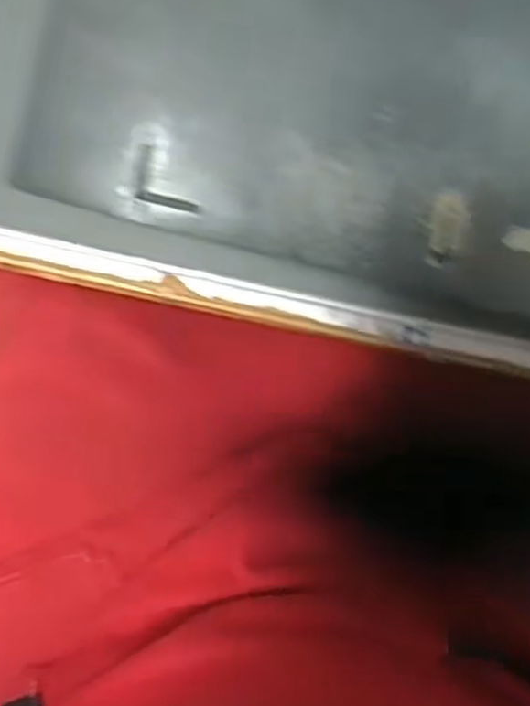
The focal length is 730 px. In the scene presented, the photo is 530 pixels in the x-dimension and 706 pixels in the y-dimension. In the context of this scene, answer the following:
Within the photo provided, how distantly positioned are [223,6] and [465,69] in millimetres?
105

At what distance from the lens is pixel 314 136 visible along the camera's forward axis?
325 mm

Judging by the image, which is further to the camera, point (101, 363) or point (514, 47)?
point (101, 363)

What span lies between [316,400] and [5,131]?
0.242 meters

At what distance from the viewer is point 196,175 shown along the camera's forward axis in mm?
325

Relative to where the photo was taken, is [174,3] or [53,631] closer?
[174,3]

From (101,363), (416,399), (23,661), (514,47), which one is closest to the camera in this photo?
(514,47)

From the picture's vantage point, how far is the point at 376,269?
31.8cm

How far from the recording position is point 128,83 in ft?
1.085

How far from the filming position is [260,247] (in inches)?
12.68

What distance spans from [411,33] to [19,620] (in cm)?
33.6

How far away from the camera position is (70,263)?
388 mm

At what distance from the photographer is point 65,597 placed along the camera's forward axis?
38.4 centimetres

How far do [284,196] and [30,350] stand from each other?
19.7 centimetres

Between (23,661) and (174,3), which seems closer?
(174,3)

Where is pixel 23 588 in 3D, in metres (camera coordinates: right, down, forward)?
(-0.121, 0.124, 0.394)

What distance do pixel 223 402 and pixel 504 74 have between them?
0.250m

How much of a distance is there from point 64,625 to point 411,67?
0.310 metres

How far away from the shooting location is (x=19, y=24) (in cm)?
33.2

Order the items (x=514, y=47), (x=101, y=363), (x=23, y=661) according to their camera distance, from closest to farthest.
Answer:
(x=514, y=47), (x=23, y=661), (x=101, y=363)

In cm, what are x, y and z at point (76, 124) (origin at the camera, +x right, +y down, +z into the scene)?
(-7.2, -9.0, 32.9)

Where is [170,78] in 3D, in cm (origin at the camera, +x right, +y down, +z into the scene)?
(-3.5, -11.2, 33.1)

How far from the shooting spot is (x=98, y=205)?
325mm
